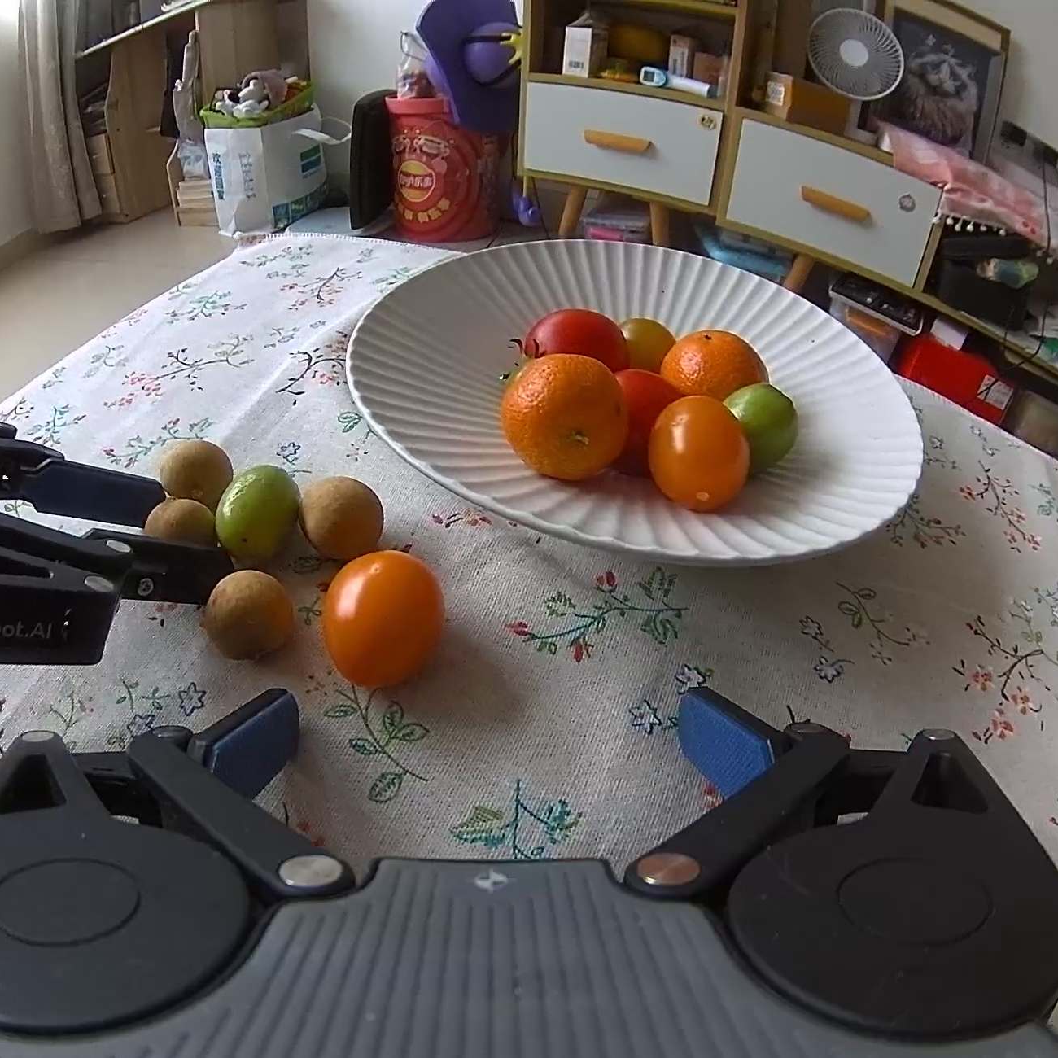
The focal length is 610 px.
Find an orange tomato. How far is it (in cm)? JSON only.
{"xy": [382, 615], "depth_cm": 14.3}
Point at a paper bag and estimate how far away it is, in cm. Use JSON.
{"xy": [270, 166], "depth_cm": 117.0}
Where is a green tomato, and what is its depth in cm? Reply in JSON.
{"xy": [258, 509], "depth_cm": 17.2}
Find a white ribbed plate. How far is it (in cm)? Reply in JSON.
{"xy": [437, 341], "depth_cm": 22.1}
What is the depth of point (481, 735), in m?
0.148
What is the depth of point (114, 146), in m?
1.350
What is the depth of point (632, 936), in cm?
4.7
